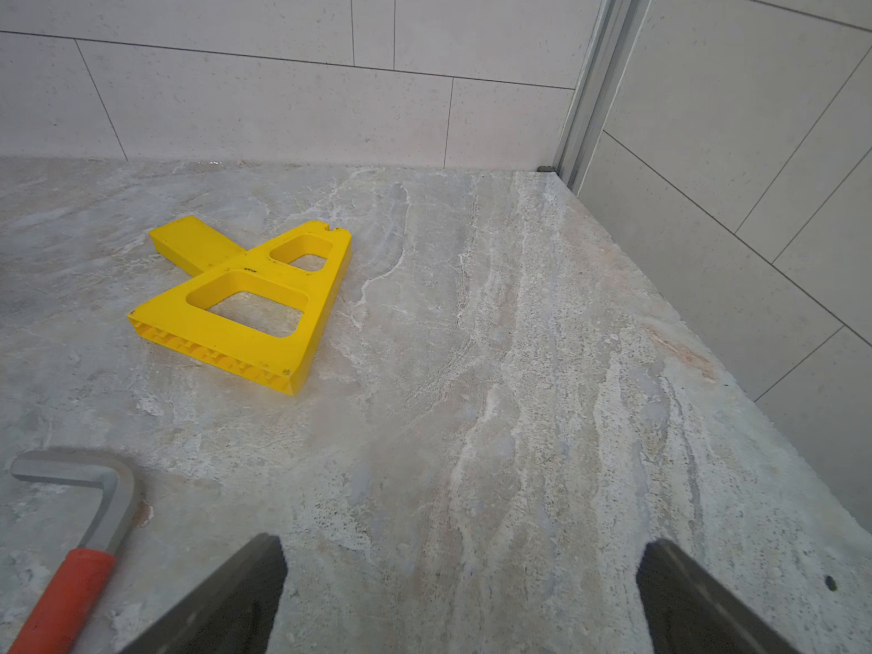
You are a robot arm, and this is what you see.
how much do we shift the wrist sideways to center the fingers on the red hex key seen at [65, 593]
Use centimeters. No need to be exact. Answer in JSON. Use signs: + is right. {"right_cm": -14}
